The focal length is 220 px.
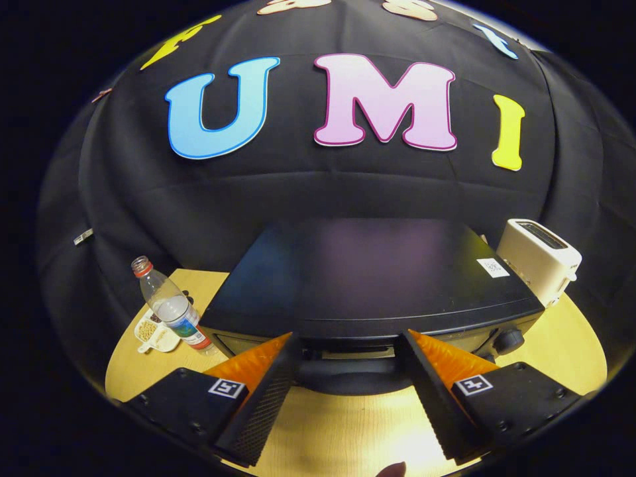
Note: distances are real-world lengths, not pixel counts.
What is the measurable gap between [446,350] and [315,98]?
21.64 inches

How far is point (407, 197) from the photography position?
510mm

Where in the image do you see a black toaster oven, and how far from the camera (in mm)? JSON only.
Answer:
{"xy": [364, 281], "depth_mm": 188}

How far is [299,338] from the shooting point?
0.138 metres

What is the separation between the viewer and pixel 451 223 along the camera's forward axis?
289 millimetres

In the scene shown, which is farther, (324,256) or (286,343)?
(324,256)

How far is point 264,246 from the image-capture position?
262 mm

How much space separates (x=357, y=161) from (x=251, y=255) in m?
0.363

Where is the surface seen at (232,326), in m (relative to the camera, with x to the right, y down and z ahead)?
(-0.070, 0.078, 0.150)

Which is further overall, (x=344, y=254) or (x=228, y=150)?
(x=228, y=150)

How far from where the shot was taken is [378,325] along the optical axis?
0.141 m

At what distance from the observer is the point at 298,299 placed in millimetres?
175

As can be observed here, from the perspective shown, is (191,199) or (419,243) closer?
(419,243)

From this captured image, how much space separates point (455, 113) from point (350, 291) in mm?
578

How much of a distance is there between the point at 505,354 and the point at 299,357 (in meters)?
0.212

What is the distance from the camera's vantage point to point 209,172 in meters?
0.485

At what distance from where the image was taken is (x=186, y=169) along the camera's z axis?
476 mm

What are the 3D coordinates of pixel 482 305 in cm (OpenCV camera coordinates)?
(13.8, 6.6, 13.7)
